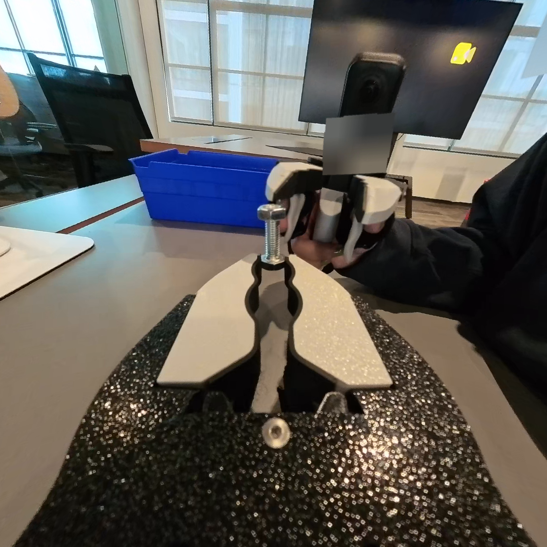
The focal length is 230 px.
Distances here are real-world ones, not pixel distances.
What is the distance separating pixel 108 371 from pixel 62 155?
3.671 m

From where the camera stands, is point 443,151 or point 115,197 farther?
point 443,151

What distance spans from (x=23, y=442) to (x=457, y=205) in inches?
194.60

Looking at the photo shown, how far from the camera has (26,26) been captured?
3.183m

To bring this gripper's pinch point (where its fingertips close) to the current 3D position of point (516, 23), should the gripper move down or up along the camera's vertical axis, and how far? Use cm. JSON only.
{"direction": "up", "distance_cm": 302.6}

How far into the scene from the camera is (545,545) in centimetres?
11.9

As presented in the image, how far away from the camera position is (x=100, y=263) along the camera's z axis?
298 mm

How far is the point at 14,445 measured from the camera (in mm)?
133

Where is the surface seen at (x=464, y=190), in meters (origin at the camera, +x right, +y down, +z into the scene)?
(3.054, -1.332, 3.669)

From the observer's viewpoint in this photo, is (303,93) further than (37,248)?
Yes

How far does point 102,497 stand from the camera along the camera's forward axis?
0.041 metres

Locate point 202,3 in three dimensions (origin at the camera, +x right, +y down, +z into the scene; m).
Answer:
(-0.919, -3.515, 2.991)

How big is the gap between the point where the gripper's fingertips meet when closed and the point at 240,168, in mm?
487

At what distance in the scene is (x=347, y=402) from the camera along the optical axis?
6.3cm

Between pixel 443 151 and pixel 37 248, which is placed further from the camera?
pixel 443 151

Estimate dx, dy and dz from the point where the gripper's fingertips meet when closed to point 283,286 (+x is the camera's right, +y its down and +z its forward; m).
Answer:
(0.012, 0.026, 0.147)

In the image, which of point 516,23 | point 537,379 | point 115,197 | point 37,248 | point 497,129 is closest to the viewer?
point 537,379

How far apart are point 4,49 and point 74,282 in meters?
5.798

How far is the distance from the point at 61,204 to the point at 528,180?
0.715 meters

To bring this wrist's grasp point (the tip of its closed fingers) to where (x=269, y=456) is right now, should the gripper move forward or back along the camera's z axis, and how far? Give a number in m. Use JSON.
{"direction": "back", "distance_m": 0.098}

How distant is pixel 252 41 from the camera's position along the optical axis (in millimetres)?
3132

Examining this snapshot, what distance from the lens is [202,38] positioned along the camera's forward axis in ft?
10.404

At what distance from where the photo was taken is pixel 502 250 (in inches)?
9.99

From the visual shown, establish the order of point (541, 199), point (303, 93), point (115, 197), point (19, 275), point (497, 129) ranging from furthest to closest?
point (497, 129) > point (303, 93) > point (115, 197) > point (19, 275) > point (541, 199)

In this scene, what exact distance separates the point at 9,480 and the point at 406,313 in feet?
1.109

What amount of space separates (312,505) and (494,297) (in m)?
0.296

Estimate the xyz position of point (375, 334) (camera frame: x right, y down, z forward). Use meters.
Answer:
(0.035, 0.021, 0.079)
